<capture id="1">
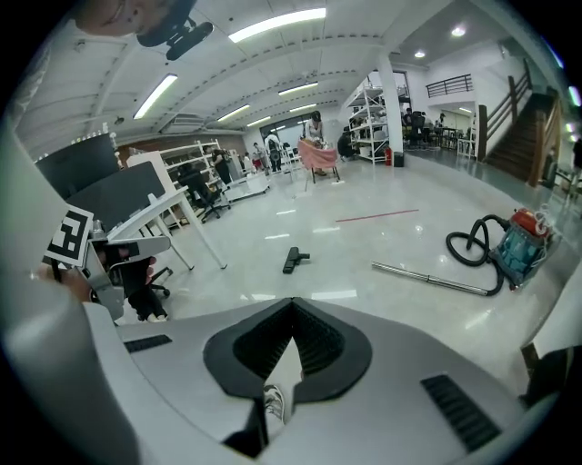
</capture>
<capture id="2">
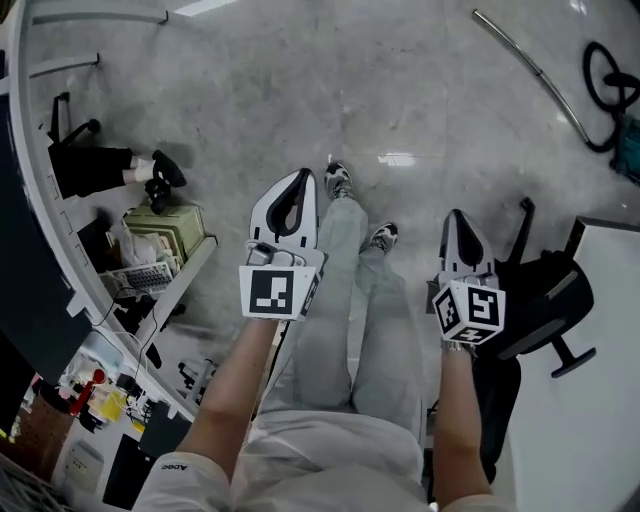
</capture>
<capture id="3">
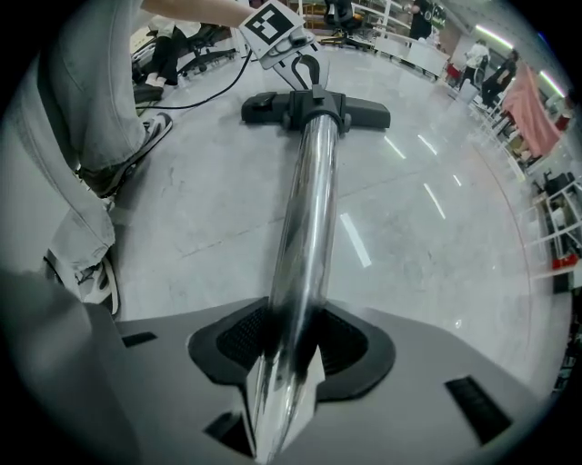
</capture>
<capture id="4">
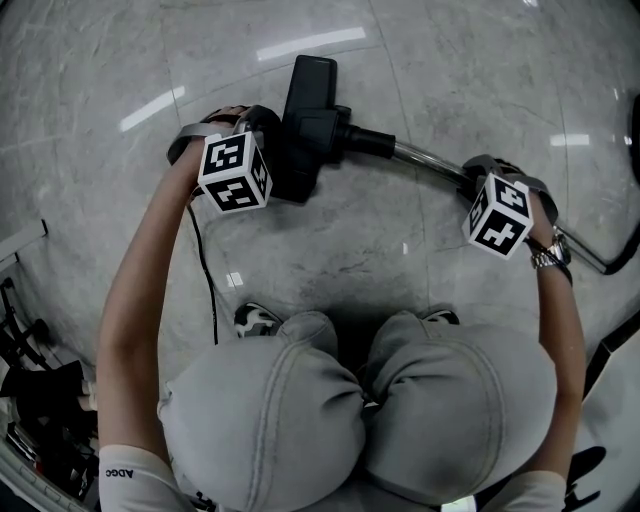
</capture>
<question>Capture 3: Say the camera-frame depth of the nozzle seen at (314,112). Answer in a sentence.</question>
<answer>From where the picture was taken, the nozzle seen at (314,112) is about 0.13 m away.</answer>
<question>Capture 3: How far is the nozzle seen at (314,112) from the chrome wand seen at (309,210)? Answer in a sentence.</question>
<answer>The distance separating the nozzle seen at (314,112) and the chrome wand seen at (309,210) is roughly 0.13 m.</answer>
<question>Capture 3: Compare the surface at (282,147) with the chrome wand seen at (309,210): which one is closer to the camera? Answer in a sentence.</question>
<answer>Comparing the surface at (282,147) with the chrome wand seen at (309,210), the nearer to the camera is the chrome wand seen at (309,210).</answer>
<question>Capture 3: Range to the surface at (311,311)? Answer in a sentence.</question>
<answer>Looking through the camera, the surface at (311,311) is about 0.09 m away.</answer>
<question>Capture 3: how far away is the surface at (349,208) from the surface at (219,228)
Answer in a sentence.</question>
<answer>From the surface at (219,228) to the surface at (349,208) it is 0.15 m.</answer>
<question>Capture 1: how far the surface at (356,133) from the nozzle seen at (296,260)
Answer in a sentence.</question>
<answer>The distance from the surface at (356,133) to the nozzle seen at (296,260) is 5.34 m.</answer>
